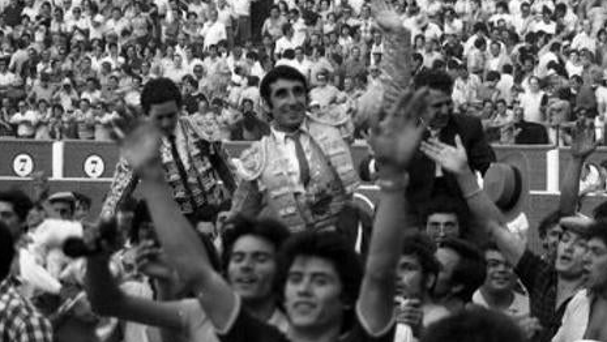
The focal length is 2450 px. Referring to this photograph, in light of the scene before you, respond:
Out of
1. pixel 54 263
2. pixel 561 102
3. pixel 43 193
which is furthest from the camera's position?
pixel 561 102

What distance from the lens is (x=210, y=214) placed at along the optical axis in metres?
10.7

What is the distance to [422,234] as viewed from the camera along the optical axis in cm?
880

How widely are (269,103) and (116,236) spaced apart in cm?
390

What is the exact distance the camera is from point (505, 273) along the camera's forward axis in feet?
31.1

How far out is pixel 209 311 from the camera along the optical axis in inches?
253

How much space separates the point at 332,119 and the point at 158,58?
24.5 metres

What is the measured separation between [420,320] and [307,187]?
221 centimetres

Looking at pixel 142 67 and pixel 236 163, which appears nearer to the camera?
pixel 236 163

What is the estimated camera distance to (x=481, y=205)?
9222mm

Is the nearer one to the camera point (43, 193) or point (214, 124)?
point (214, 124)

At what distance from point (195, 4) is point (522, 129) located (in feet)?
33.7

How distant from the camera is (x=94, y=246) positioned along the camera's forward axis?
6.35 metres

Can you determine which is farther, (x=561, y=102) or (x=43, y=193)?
(x=561, y=102)

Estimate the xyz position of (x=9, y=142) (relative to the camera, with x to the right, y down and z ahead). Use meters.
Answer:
(-3.70, -0.35, 30.98)

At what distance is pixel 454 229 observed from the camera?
10.2 meters

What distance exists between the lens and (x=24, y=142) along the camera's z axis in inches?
1218

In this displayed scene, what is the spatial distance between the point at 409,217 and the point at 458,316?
5.31 metres

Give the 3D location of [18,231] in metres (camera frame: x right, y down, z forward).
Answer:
(-1.19, 0.25, 10.27)

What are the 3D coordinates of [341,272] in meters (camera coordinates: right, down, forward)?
(0.10, 0.26, 6.26)

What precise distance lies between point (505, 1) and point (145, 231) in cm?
2447

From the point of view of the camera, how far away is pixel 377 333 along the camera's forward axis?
6.00 metres

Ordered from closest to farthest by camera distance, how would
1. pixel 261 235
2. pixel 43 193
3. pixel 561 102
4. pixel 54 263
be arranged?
pixel 261 235
pixel 54 263
pixel 43 193
pixel 561 102
